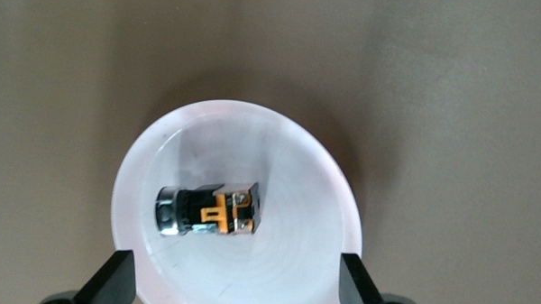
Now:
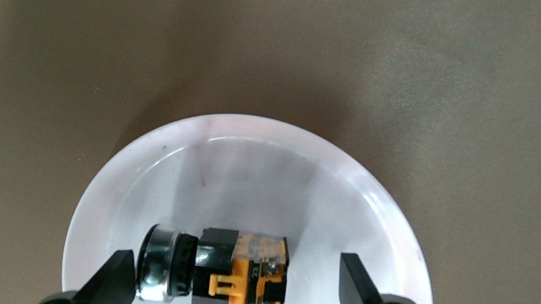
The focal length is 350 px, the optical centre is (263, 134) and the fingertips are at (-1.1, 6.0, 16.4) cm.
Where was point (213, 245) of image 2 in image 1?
[201, 191]
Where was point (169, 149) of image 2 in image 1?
[168, 136]
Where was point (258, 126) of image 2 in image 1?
[224, 107]
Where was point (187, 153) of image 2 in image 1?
[181, 137]
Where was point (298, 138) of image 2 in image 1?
[248, 111]
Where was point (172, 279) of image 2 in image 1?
[179, 217]
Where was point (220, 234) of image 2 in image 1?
[209, 186]
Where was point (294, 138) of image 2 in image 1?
[246, 111]
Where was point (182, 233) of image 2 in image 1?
[181, 189]
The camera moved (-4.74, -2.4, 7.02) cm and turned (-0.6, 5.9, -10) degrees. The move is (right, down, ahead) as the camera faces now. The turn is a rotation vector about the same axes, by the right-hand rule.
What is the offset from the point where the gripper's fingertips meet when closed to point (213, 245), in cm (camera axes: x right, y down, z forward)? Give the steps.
In image 1: (201, 191)
Lens distortion: small
With the camera's turn undone = (201, 191) rotated by (0.6, -5.9, 10) degrees = (154, 174)
Shift in y = 174 − 245 = -71 px
Pixels from centre = 174 − 134 = 40 px
Depth = (focal length × move down − pixels from centre × move ahead) ÷ shift = (350 × (-2.4) − 40 × 7.02) ÷ (-71) = (-840 − 280.8) ÷ (-71) = -1120.8 ÷ (-71) = 15.8 cm
Right of the camera = (x − centre x) × depth ÷ focal length = (213 − 263) × 15.8 ÷ 350 = -2.3 cm
Down from the camera = (y − centre y) × depth ÷ focal length = (245 − 134) × 15.8 ÷ 350 = 5.0 cm
Offset = (right, down, depth) − fingertips = (-2.3, 5.0, 15.8) − (-1.1, 6.0, 16.4) = (-1.2, -1.0, -0.6) cm
Is that point where the fingertips would close? yes
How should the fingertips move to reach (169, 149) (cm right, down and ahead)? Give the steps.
In image 1: (168, 136)
Lens distortion: small
With the camera's turn undone = (168, 136) rotated by (0.6, -5.9, 10) degrees = (130, 112)
Shift in x = 130 − 169 = -39 px
Pixels from centre = 130 − 263 = -133 px
Depth = (focal length × move right − pixels from centre × move ahead) ÷ shift = (350 × (-4.74) − (-133) × 7.02) ÷ (-39) = (-1659 − (-933.66)) ÷ (-39) = -725.34 ÷ (-39) = 18.6 cm
Right of the camera = (x − centre x) × depth ÷ focal length = (169 − 263) × 18.6 ÷ 350 = -5.0 cm
Down from the camera = (y − centre y) × depth ÷ focal length = (149 − 134) × 18.6 ÷ 350 = 0.8 cm
Offset = (right, down, depth) − fingertips = (-5.0, 0.8, 18.6) − (-1.1, 6.0, 16.4) = (-3.9, -5.2, 2.2) cm
Is that point where the fingertips would close? no
